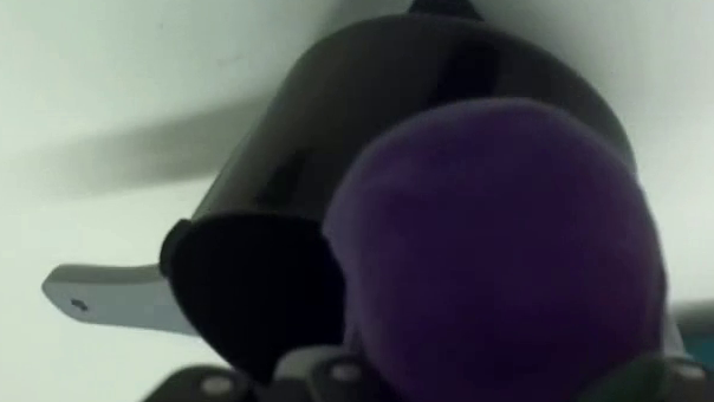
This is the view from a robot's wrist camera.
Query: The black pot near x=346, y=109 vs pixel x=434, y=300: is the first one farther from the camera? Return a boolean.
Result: true
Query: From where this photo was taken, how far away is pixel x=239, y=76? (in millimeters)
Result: 292 mm
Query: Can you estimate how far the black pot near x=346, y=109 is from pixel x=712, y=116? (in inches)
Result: 4.5 in
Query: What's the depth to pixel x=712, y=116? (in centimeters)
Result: 26.2 cm
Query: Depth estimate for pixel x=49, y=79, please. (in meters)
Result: 0.312 m
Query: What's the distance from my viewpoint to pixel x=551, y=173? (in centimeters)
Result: 13.4 cm
